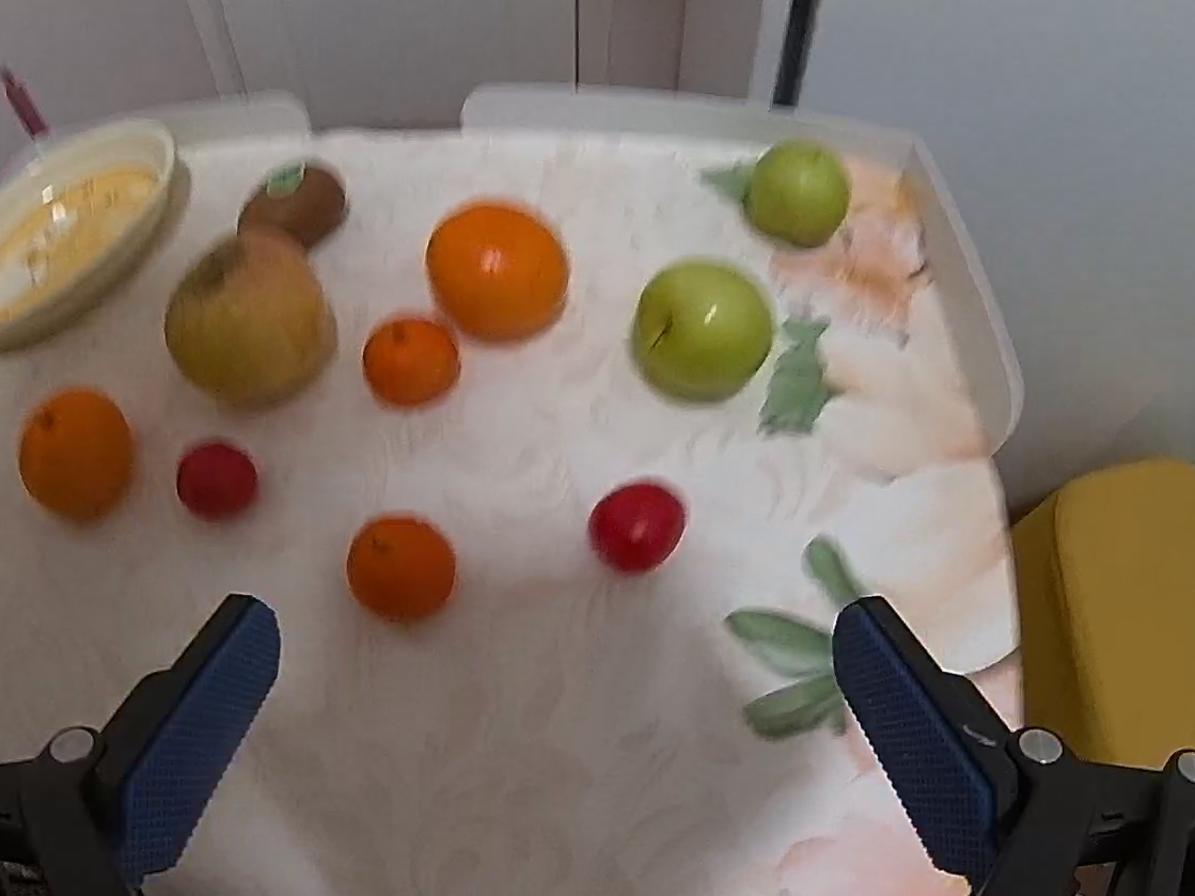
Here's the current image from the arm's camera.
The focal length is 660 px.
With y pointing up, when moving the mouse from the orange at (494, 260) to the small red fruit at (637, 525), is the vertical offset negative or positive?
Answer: Negative.
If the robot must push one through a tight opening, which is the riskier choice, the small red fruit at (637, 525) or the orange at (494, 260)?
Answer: The orange.
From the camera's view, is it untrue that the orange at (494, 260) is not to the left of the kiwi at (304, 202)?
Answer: No.
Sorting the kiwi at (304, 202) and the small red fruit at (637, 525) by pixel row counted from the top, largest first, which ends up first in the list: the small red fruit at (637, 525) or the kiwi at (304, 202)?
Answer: The small red fruit.
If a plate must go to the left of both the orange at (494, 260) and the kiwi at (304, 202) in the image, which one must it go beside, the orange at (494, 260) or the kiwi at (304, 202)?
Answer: The kiwi.
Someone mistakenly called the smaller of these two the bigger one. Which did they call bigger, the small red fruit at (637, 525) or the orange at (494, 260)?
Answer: The small red fruit.
